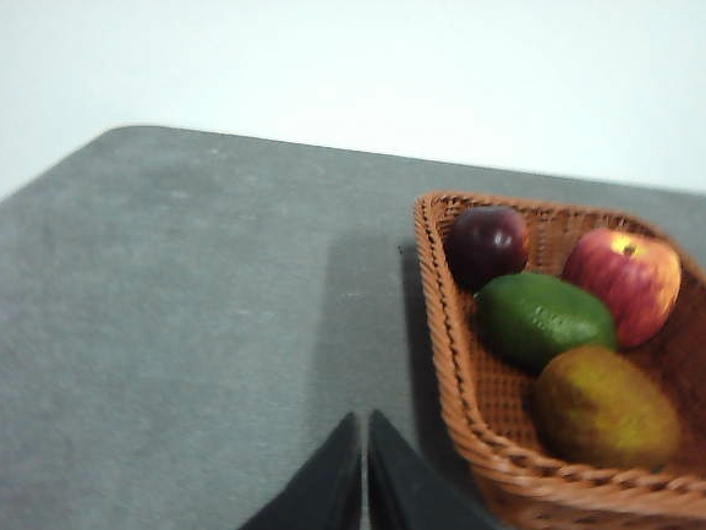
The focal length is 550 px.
gripper advance to level with the yellowish fruit seen at (607, 406) (cm) = 11.5
the yellowish fruit seen at (607, 406) L/R of the gripper = right
left or right from the fingertips to the wicker basket seen at (455, 367) = right
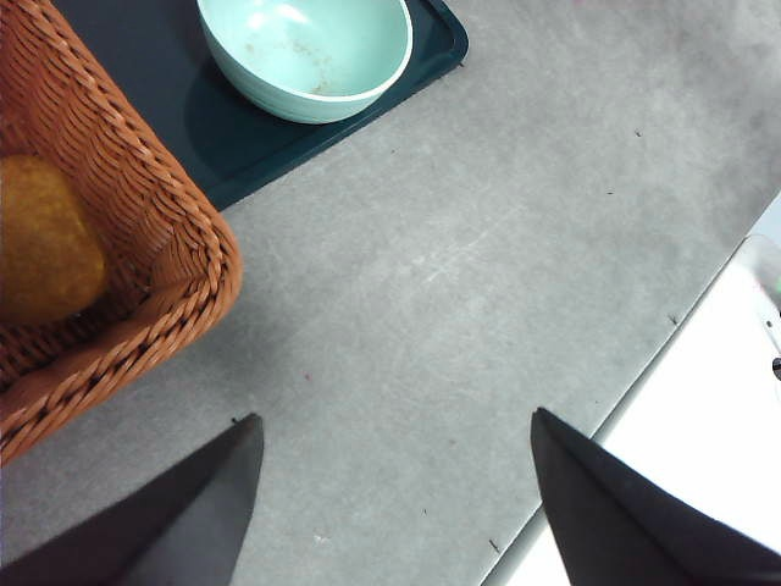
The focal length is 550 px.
gripper advance to level with the bowl seen at (306, 55) (cm) = 28.7
the bowl seen at (306, 55) L/R of the gripper = left
